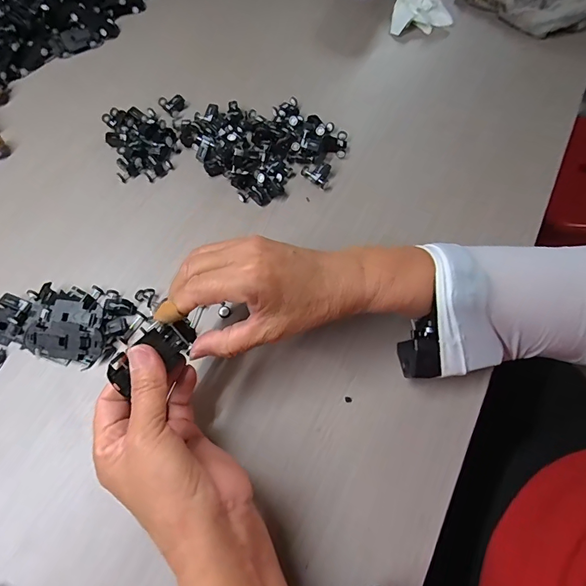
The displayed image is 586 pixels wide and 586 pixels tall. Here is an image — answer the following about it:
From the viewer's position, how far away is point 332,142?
445 millimetres

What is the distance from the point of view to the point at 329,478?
307 mm

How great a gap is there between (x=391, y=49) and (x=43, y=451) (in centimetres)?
62.1

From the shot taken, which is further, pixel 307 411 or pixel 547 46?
pixel 547 46

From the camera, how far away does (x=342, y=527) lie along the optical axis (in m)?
0.29

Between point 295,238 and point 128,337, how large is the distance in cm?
19.1

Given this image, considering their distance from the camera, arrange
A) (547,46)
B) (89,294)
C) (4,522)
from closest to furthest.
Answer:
(4,522), (89,294), (547,46)

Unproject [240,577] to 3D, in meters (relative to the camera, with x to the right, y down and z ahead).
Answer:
(-0.029, 0.150, 0.215)

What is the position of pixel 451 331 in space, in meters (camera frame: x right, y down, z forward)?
(0.113, 0.028, 0.302)

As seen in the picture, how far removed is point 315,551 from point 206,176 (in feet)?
1.16

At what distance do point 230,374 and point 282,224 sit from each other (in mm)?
169

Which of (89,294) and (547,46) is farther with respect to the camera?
(547,46)

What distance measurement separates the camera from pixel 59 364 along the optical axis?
327 millimetres

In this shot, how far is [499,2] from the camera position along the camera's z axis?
56.7 centimetres

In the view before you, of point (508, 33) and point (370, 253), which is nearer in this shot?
point (370, 253)

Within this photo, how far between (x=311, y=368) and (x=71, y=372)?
201 mm

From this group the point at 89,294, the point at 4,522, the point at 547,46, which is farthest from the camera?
the point at 547,46

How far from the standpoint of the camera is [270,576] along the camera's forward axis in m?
0.23

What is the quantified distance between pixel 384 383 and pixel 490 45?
497 millimetres

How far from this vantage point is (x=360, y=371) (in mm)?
339

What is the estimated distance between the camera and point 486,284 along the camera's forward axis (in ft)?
0.98

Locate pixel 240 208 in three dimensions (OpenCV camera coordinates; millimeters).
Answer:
(-57, -88, 413)

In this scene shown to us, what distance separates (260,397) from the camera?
1.072 feet
